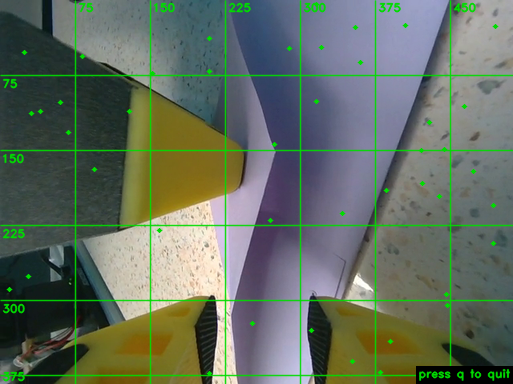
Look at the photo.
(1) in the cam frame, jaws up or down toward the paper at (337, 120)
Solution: Up in the wrist-cam view.
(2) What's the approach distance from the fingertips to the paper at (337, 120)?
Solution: 4 cm from the fingertips.
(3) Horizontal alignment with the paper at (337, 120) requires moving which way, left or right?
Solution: Looks like right.
